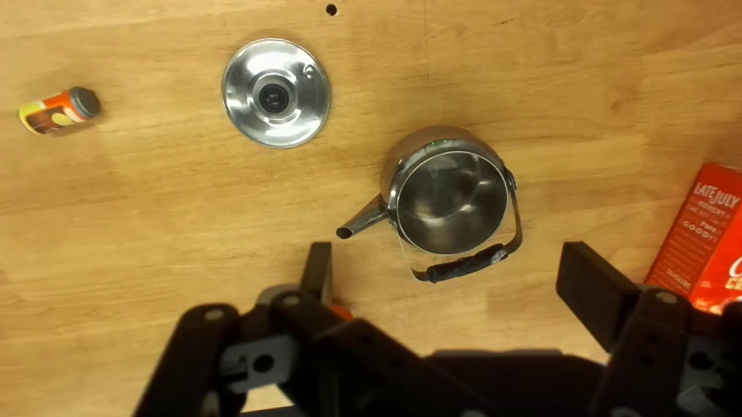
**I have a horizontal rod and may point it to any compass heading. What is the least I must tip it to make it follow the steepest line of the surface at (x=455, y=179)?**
1°

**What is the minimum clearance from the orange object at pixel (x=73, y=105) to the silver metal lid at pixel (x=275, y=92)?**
4.2 inches

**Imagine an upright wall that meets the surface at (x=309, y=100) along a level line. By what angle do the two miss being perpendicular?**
15°

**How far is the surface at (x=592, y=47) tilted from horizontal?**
0°

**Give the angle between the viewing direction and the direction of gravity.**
24°

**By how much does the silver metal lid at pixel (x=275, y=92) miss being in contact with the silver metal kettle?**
2.5 inches

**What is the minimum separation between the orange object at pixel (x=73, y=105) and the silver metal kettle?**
8.9 inches

